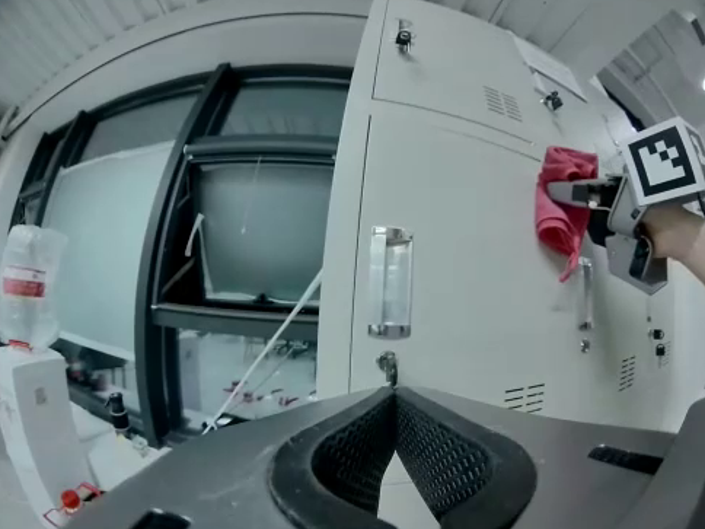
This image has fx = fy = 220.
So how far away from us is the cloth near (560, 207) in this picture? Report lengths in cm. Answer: Roughly 23.1 cm from the viewpoint.
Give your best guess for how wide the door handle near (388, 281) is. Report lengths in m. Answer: About 0.041 m, judging by the image.
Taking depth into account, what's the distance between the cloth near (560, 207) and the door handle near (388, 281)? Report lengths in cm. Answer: Best guess: 23.9 cm.
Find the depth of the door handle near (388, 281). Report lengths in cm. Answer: About 20.9 cm from the camera.
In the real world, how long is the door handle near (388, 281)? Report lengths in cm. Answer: Around 10.8 cm long.
